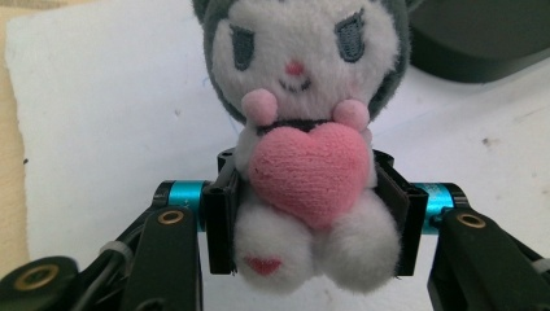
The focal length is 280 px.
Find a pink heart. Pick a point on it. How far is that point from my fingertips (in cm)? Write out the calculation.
Where the fingertips would meet: at (299, 174), depth ≈ 11.4 cm
Pink heart: at (308, 169), depth ≈ 5.8 cm
Ahead = object depth − fingertip depth = 5.8 − 11.4 = -5.6 cm
Right of the fingertips ≈ -0.3 cm
Down from the fingertips ≈ -0.5 cm
Distance = √(ahead² + right² + down²) = √((-5.6)² + (-0.3)² + (-0.5)²) = 5.6 cm
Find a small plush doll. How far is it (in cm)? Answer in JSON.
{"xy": [306, 56], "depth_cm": 5.9}
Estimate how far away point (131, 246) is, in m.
0.071
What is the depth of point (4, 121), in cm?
19.2
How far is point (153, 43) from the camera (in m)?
0.226
